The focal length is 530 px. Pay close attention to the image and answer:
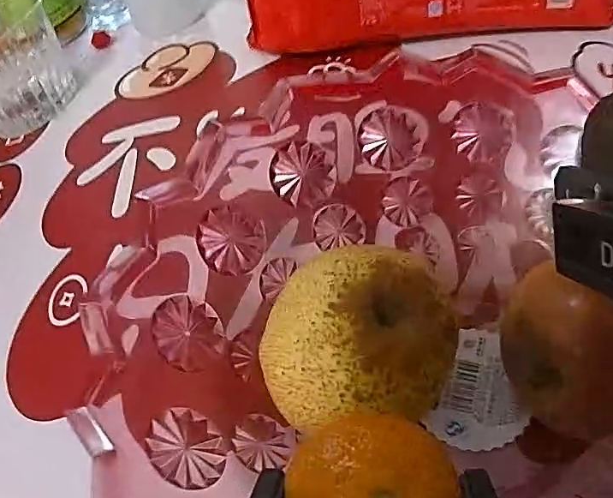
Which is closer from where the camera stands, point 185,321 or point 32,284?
point 185,321

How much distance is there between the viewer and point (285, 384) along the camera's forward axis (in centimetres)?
15.9

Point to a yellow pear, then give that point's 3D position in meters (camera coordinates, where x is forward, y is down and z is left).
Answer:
[356,340], at (0.151, 0.027, -0.014)

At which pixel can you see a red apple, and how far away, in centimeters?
(583, 362), 14.7 centimeters

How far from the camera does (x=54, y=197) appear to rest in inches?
12.03

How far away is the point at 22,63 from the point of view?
32.2cm

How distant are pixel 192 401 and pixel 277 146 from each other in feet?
0.356

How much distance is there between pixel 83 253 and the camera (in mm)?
274

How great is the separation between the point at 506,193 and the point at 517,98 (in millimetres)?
46

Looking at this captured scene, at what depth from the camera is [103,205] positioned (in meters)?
0.294

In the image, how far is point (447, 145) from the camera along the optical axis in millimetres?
232

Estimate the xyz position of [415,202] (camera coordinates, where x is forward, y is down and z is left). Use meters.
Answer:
(0.238, -0.022, -0.049)

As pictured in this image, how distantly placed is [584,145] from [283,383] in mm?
141

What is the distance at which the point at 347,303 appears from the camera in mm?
156

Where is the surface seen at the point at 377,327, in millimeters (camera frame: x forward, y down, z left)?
(155, 23, -21)

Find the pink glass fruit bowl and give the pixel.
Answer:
(333, 113)

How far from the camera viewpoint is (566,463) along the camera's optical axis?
17.7 cm

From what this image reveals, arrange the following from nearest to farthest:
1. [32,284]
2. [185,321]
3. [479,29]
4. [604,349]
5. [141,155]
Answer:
[604,349]
[185,321]
[32,284]
[141,155]
[479,29]

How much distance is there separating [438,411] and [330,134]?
125mm

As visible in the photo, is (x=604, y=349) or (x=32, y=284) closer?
(x=604, y=349)
